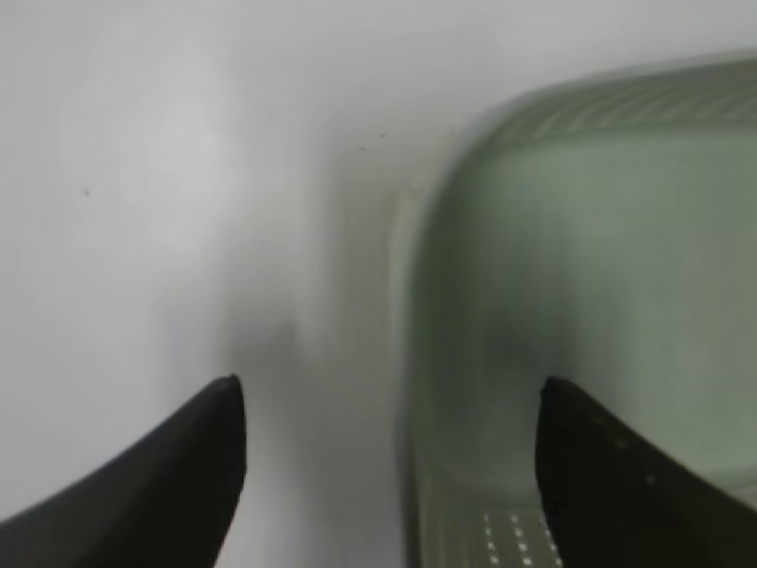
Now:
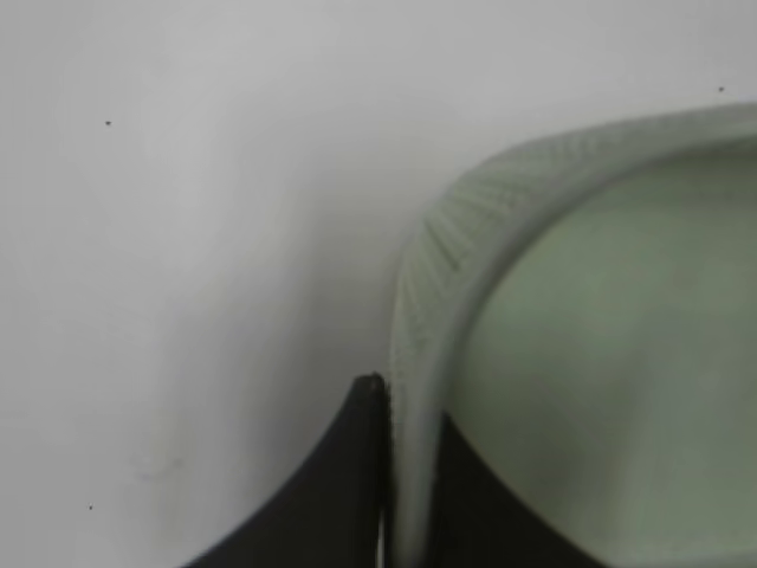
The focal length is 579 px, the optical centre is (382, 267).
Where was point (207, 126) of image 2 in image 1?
out of view
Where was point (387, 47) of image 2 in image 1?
out of view
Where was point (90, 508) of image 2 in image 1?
out of view
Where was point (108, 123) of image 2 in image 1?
out of view
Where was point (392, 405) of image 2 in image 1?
on the gripper
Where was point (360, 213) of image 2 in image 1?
out of view
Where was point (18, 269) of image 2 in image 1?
out of view
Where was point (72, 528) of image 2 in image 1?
out of view
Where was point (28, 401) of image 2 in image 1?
out of view
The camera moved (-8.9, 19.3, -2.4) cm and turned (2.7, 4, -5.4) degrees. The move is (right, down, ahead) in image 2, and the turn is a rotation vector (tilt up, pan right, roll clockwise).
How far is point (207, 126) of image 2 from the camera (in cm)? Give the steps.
Match in image 1: out of view, so can't triangulate
Estimated depth: about 20.8 cm
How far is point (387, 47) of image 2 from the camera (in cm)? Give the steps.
Match in image 1: out of view, so can't triangulate
Estimated depth: about 21.1 cm
